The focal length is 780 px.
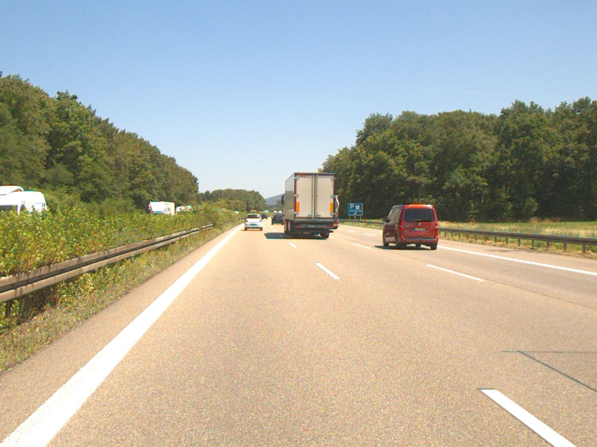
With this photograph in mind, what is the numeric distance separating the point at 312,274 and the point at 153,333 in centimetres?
1023

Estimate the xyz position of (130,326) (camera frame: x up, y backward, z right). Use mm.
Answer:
(-1318, -10470, -2254)

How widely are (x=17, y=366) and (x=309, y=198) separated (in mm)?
40822

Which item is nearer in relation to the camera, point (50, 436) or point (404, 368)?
point (50, 436)

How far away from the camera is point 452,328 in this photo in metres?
10.7

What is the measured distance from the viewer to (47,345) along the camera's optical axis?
9.12 meters

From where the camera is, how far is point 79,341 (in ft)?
30.0

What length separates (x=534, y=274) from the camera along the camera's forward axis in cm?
2036

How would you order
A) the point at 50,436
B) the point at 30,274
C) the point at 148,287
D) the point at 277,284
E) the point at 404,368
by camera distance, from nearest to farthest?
1. the point at 50,436
2. the point at 404,368
3. the point at 30,274
4. the point at 148,287
5. the point at 277,284

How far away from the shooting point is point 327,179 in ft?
159

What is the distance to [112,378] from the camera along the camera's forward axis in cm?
717

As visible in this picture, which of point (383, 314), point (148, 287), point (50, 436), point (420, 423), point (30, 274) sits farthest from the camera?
point (148, 287)

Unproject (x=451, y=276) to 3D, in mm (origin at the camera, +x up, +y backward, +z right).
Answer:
(-1258, -19664, 3785)

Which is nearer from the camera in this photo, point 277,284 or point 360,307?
point 360,307

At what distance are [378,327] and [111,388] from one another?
4.76 metres

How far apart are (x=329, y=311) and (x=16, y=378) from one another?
6124mm

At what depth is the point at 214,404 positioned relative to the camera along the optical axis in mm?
6252

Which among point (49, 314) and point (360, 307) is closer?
point (49, 314)

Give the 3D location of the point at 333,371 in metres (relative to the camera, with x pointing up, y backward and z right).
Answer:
(-1.37, -7.71, 0.34)

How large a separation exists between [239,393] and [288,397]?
0.42 m

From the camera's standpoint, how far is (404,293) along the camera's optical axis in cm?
1539

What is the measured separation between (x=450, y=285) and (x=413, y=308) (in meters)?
4.76

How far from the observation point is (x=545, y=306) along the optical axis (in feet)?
43.7
